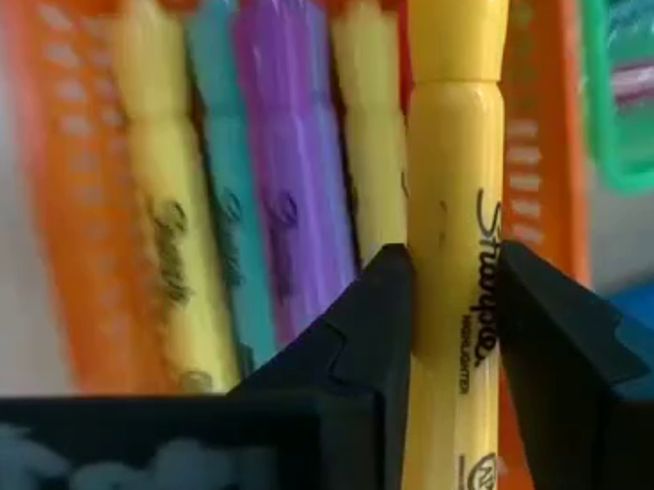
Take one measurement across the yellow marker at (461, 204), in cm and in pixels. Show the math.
Real size ≈ 1.5 cm
Endpoints: (408, 204), (499, 205)
Apparent size = √((499 − 408)² + (205 − 204)²) = 91 px
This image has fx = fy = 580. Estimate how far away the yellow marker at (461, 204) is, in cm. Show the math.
Distance from the camera = focal length × real size / apparent size = 580 × 1.5 / 91 = 9.6 cm
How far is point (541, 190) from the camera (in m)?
0.144
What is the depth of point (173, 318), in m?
0.145
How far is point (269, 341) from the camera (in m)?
0.151
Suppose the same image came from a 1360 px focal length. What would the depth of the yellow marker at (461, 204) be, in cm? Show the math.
Distance from the camera = focal length × real size / apparent size = 1360 × 1.5 / 91 = 22.4 cm
